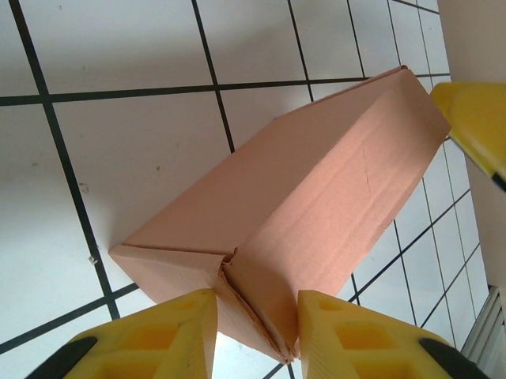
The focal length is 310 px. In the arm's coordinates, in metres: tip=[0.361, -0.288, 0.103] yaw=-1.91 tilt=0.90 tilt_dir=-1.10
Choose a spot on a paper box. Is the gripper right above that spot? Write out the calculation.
Paper box: pixel (283, 219)
Spot straight below the gripper: (256, 305)
Error right in the picture ~ 0.010 m
Error up in the picture ~ 0.026 m
Picture right, in the arm's axes = (cos(yaw), sin(yaw)) = (cos(-1.91), sin(-1.91)) = (-0.333, -0.943)
Picture up, in the arm's axes = (-sin(yaw), cos(yaw)) = (0.943, -0.333)
Move = error right * picture right + error up * picture up = 0.010 * (-0.333, -0.943) + 0.026 * (0.943, -0.333) = (0.021, -0.018) m
Target = tip + move = (0.361, -0.288) + (0.021, -0.018) = (0.382, -0.306) m
Distance to move = sqrt(0.021**2 + (-0.018)**2) = 0.028 m
Lined up (within 0.02 m)? 0.028 >= 0.02, so no
